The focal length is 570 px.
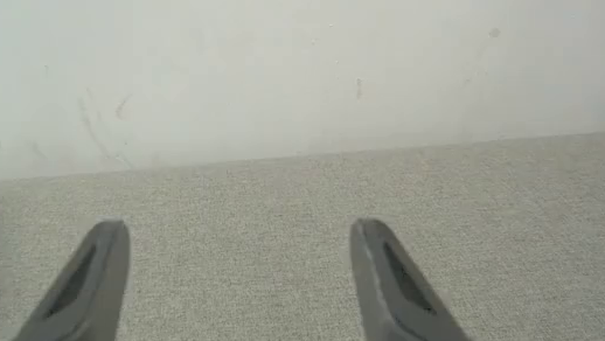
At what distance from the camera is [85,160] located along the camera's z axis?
0.57 metres

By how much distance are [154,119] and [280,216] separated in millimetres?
242

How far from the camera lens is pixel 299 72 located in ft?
1.80

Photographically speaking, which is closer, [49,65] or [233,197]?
[233,197]

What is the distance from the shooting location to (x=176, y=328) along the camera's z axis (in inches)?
11.03

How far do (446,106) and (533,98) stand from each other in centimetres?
8.8

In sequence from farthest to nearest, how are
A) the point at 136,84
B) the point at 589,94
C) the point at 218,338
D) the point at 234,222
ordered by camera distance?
the point at 589,94 → the point at 136,84 → the point at 234,222 → the point at 218,338

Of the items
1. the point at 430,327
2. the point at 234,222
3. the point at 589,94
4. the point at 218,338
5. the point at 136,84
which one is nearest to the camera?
the point at 430,327

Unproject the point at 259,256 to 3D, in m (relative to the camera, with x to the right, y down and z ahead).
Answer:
(-0.025, 0.048, 0.328)

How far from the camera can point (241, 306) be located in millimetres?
293

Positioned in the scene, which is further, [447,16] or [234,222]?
[447,16]

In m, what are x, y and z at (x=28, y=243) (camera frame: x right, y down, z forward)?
(-0.168, 0.045, 0.345)

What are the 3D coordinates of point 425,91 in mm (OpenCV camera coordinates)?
(118, -77, 577)

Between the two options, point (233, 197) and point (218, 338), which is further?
point (233, 197)

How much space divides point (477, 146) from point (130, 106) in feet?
1.03

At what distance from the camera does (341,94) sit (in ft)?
1.85

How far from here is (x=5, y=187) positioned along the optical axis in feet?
1.37

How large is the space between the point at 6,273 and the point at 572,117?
548 millimetres

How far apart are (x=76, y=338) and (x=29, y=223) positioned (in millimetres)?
323

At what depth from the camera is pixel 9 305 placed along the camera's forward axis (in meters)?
0.30

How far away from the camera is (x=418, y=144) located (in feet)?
2.00

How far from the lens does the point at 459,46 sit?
0.56m

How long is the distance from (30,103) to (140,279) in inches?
11.72
